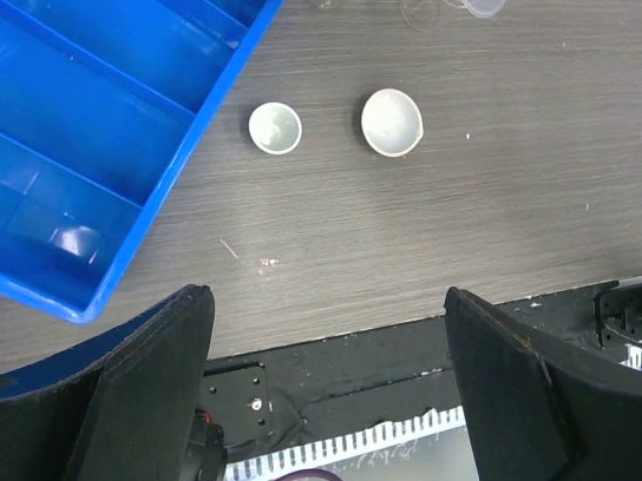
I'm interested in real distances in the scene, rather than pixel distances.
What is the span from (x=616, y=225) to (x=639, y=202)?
47mm

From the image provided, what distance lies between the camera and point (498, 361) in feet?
0.33

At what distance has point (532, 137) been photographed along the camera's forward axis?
0.52 m

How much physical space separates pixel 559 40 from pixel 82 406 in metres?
0.61

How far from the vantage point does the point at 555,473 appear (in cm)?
7.4

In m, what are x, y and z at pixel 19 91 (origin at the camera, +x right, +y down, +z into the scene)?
(-0.242, -0.120, 0.377)

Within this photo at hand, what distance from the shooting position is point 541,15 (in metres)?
0.51

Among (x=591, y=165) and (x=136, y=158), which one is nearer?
(x=136, y=158)

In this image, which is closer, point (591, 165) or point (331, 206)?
point (331, 206)

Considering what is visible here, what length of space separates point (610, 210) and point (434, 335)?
281 mm

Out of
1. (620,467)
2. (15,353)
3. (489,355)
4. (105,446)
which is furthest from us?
(15,353)

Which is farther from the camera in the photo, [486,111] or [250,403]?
[486,111]

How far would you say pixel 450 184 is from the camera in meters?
0.49

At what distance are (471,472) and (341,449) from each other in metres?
0.16

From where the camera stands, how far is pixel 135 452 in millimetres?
91

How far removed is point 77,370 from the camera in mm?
80

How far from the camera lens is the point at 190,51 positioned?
16.21 inches

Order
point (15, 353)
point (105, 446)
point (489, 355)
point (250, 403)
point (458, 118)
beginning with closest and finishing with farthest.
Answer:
point (105, 446) < point (489, 355) < point (15, 353) < point (250, 403) < point (458, 118)

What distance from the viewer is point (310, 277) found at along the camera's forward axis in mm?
457

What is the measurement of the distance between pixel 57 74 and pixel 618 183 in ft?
2.02

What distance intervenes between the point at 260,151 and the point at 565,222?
36.9 centimetres

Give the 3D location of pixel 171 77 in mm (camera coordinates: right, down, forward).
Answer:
(-131, -144, 409)

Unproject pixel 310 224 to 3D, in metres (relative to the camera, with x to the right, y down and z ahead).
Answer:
(-0.009, -0.016, 0.454)
